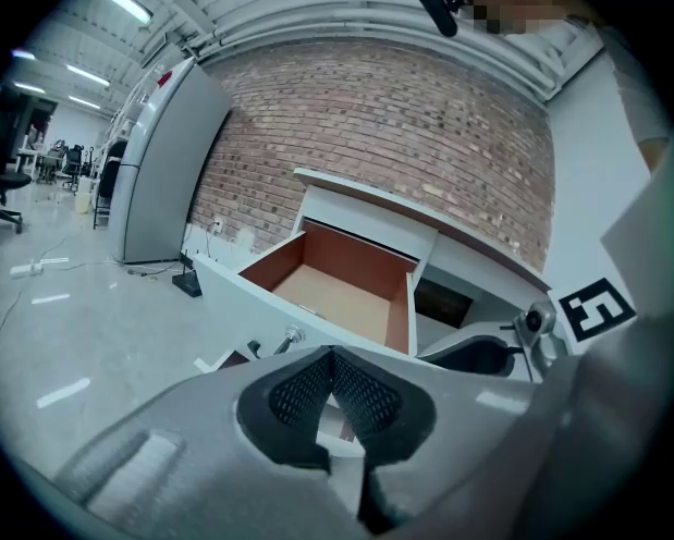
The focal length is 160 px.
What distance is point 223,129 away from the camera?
974 millimetres

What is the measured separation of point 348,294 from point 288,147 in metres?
1.066

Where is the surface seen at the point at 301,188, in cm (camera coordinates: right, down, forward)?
(-21.8, -49.7, 93.0)

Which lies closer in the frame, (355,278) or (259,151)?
(355,278)

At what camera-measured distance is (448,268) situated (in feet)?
1.171

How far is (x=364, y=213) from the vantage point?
364mm

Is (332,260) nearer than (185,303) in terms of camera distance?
Yes

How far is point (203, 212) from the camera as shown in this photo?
108.8 cm

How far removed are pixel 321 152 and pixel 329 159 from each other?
0.237 feet

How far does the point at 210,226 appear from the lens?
42.65 inches

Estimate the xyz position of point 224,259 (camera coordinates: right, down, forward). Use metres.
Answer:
(-0.817, -0.073, 1.059)

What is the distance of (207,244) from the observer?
1088mm

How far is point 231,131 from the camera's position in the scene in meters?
0.966

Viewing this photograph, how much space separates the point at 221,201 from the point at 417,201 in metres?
1.356

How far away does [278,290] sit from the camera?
1.234 ft

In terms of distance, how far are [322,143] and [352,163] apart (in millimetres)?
247

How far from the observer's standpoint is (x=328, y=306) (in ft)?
1.248

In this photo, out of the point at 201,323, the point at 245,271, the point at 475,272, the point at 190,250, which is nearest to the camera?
the point at 245,271

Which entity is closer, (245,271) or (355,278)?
(245,271)

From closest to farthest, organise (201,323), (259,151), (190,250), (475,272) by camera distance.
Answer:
(475,272) < (201,323) < (259,151) < (190,250)

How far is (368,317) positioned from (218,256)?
47.36 inches

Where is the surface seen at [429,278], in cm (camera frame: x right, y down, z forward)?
(45.2, 4.1, 74.7)

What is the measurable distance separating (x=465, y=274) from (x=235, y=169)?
1470 mm
